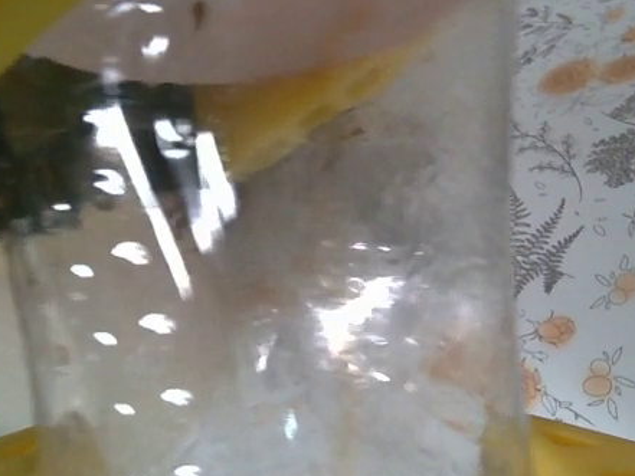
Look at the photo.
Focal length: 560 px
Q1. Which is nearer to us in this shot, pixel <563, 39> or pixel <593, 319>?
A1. pixel <593, 319>

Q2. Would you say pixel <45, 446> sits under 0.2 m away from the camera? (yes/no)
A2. yes

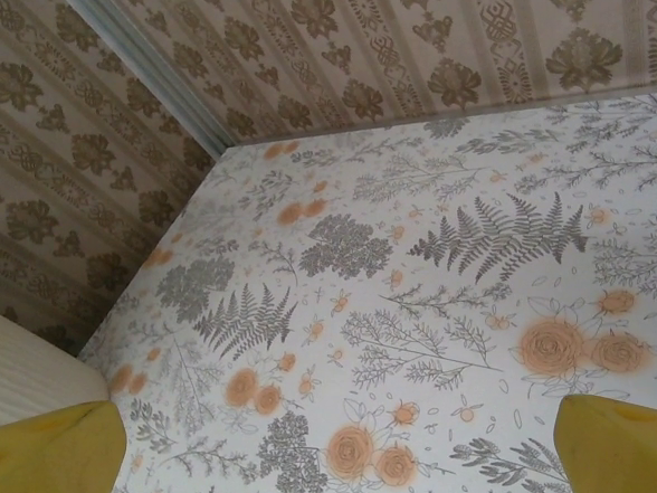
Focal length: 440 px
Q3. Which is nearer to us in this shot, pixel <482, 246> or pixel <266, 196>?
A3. pixel <482, 246>

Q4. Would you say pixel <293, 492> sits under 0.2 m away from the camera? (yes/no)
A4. no

